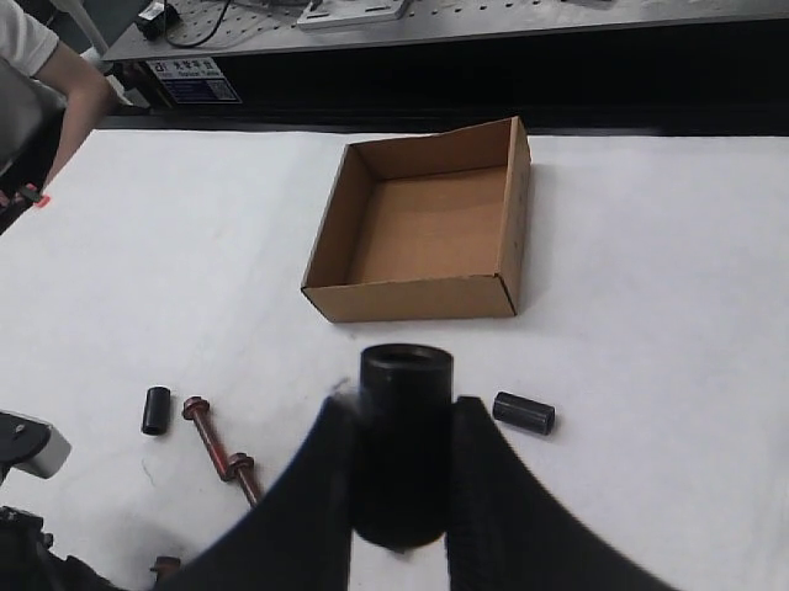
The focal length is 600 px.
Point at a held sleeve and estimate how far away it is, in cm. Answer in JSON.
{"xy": [404, 462], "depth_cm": 10.5}
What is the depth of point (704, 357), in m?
0.348
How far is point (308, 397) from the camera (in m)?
0.433
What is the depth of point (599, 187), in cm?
44.6
